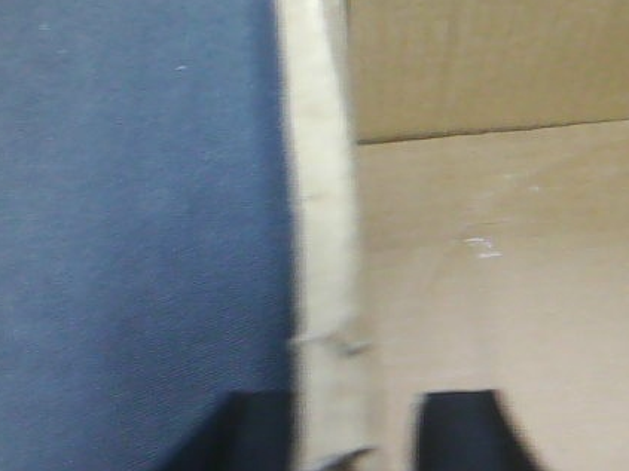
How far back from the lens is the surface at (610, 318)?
Depth: 28.6 centimetres.

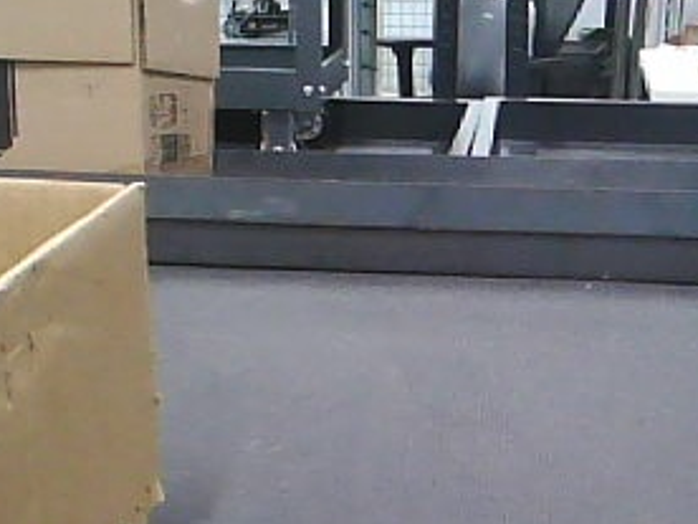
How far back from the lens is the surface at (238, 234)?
Depth: 103.6 centimetres.

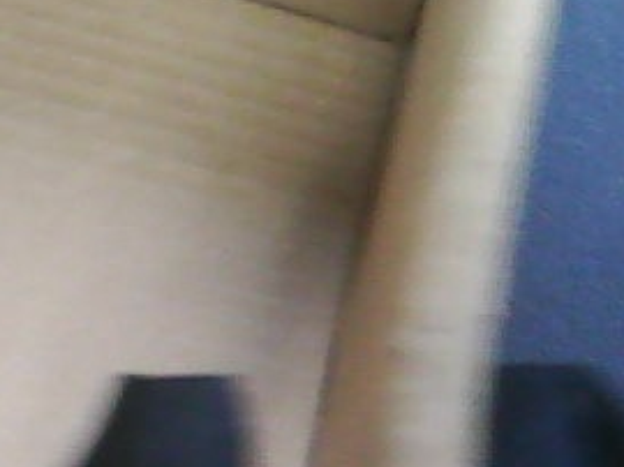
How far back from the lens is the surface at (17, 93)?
Depth: 29.9 centimetres.

